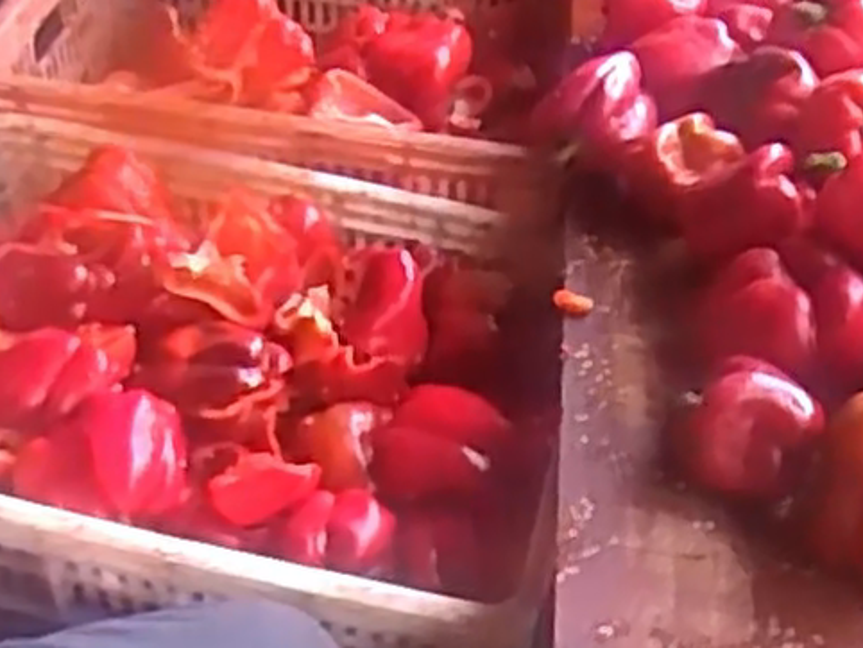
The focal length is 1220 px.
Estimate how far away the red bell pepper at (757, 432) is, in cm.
67.9
